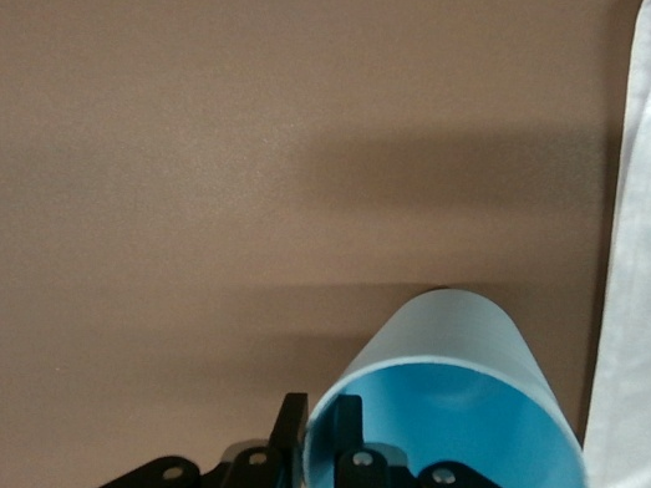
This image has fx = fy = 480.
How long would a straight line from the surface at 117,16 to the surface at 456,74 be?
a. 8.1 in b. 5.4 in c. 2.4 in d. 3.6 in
b. 5.4 in
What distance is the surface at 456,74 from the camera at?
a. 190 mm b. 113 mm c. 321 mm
a. 190 mm
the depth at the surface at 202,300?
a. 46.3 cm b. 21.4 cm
b. 21.4 cm
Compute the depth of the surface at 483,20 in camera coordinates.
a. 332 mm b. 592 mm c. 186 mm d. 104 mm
c. 186 mm
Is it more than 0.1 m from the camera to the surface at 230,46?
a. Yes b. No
a. Yes
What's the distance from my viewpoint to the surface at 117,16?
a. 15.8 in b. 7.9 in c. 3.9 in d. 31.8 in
b. 7.9 in
